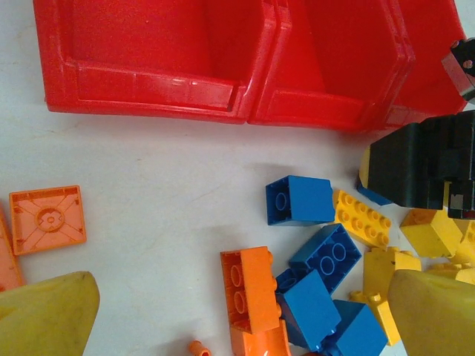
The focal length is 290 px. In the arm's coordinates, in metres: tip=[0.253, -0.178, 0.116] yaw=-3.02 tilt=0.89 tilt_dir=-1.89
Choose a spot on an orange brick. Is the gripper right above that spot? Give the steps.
Orange brick: pixel (249, 282)
Spot straight below the gripper: (165, 282)
Error right in the image ≈ 0.041 m
Error up in the image ≈ 0.001 m
Image right, in the arm's axes = (cos(yaw), sin(yaw)) = (cos(-3.02), sin(-3.02)) = (-0.993, -0.121)
Image up, in the arm's axes = (-sin(yaw), cos(yaw)) = (0.121, -0.993)
Move = error right × image right + error up × image up = 0.041 × (-0.993, -0.121) + 0.001 × (0.121, -0.993) = (-0.041, -0.006) m
New position = tip + move = (0.253, -0.178) + (-0.041, -0.006) = (0.212, -0.184) m
Length of the move = √((-0.041)² + (-0.006)²) = 0.041 m
Lined up (within 0.02 m)? 0.041 ≥ 0.02, so no
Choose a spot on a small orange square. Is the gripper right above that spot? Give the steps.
Small orange square: pixel (47, 215)
Spot straight below the gripper: (165, 282)
Error right in the image ≈ -0.068 m
Error up in the image ≈ 0.035 m
Image right, in the arm's axes = (cos(yaw), sin(yaw)) = (cos(-3.02), sin(-3.02)) = (-0.993, -0.121)
Image up, in the arm's axes = (-sin(yaw), cos(yaw)) = (0.121, -0.993)
Move = error right × image right + error up × image up = -0.068 × (-0.993, -0.121) + 0.035 × (0.121, -0.993) = (0.072, -0.027) m
New position = tip + move = (0.253, -0.178) + (0.072, -0.027) = (0.325, -0.205) m
Length of the move = √(0.072² + (-0.027)²) = 0.077 m
Lined up (within 0.02 m)? 0.077 ≥ 0.02, so no
